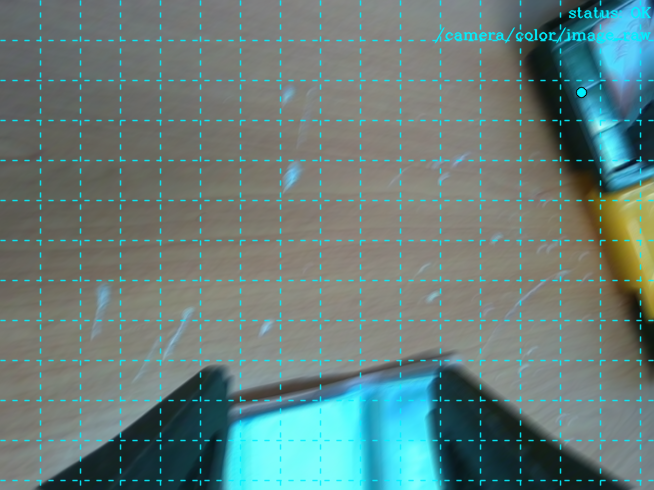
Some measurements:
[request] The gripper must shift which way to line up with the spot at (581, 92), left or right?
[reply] Right, I think.
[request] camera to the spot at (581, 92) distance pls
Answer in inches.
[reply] The spot at (581, 92) sits about 10.3 inches away.
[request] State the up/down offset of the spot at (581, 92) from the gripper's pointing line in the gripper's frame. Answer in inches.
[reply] Shift 2.1 inches up to line up.
